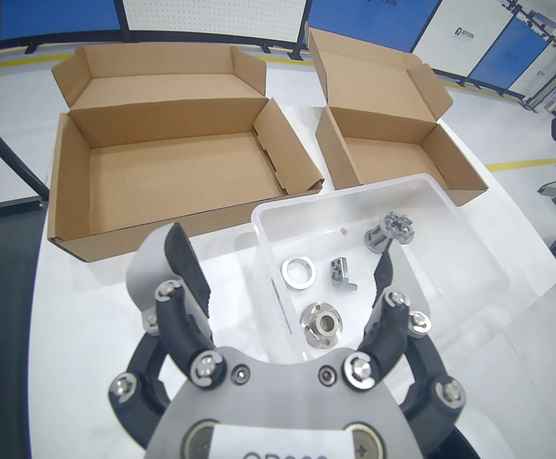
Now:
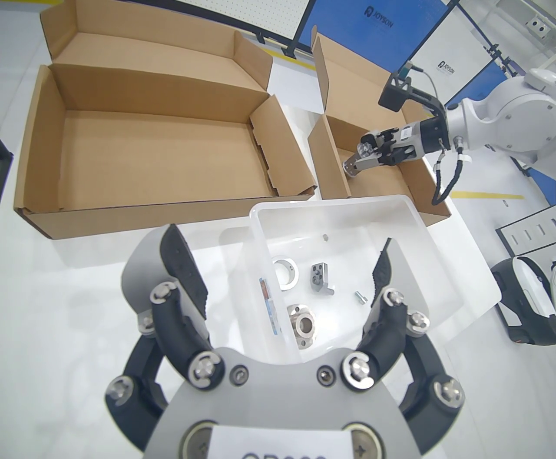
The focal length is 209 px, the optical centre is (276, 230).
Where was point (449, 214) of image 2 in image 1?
[485, 187]
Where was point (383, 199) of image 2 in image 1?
[399, 182]
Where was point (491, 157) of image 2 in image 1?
[534, 120]
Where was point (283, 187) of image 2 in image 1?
[291, 186]
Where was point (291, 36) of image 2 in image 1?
[294, 39]
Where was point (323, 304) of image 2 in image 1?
[347, 300]
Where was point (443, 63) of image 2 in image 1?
[460, 29]
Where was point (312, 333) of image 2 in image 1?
[335, 331]
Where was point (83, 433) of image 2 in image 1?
[120, 434]
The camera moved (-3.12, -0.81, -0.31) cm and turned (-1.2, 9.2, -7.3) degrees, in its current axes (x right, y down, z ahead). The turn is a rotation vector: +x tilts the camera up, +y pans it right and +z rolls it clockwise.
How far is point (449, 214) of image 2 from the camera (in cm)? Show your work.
Match in image 1: (485, 187)
Lens distortion: too large to triangulate
Depth ≈ 46.2 cm
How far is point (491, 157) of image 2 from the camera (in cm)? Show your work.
Match in image 1: (534, 120)
Lens distortion: too large to triangulate
Depth ≈ 363.6 cm
